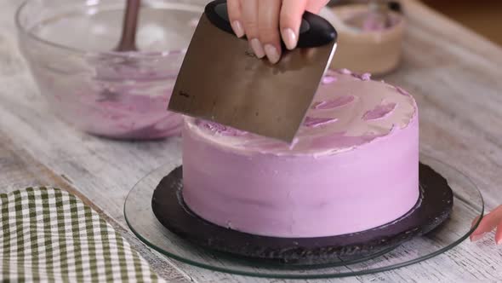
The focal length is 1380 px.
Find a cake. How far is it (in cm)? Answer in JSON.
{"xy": [311, 168], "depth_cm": 110.8}
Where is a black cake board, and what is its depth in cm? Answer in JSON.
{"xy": [305, 248], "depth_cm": 111.6}
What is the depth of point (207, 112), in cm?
113.4
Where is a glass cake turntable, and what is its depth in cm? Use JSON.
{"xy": [305, 252], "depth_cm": 111.2}
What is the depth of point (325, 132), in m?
1.134
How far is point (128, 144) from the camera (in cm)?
141.9
